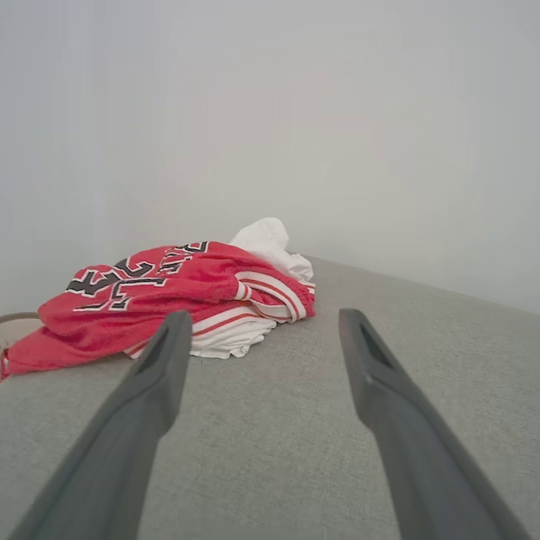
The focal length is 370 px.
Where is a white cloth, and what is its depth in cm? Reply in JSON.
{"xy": [261, 238], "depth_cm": 41.4}
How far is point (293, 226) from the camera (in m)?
0.704
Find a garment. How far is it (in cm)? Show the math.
Pixel: (201, 278)
Edges: (39, 314), (314, 291)
Size in pixels = sqrt((314 - 39)**2 + (314 - 291)**2) = 276 px
Real size ~ 27.0 cm
Distance = focal length * real size / size in pixels = 370 * 27.0 / 276 = 36.2 cm
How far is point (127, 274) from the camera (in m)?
0.375
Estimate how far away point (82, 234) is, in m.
0.827
